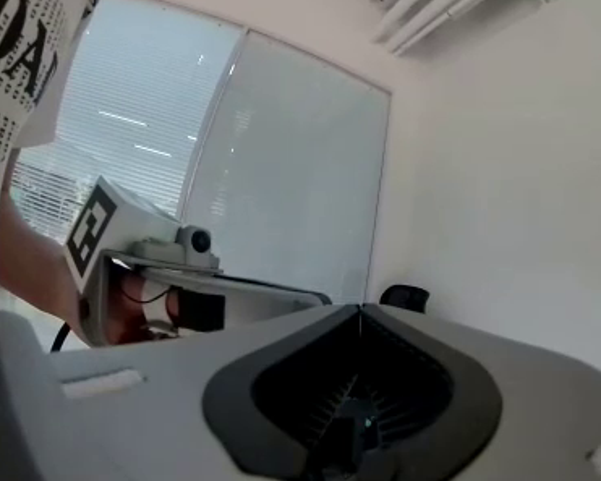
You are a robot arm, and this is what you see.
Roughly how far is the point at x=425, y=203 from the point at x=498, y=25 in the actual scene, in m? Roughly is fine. 1.30 m
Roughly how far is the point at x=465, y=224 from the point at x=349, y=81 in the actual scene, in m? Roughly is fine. 1.16 m
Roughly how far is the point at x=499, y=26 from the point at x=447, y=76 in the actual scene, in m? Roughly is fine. 0.51 m
